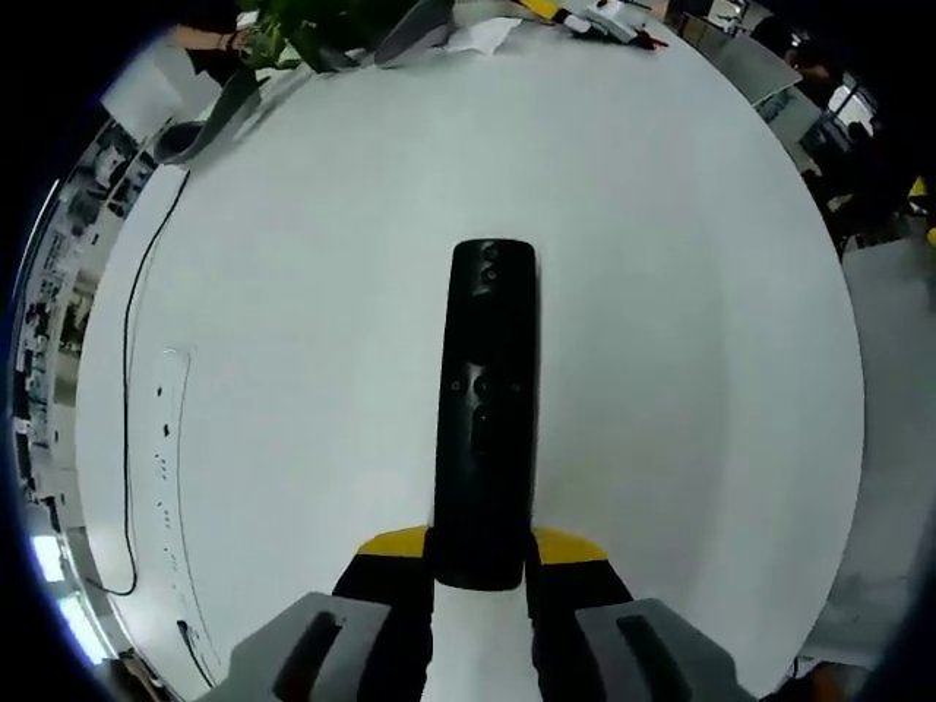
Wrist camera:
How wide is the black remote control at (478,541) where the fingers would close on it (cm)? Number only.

3.5

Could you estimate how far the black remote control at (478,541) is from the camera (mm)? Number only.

98

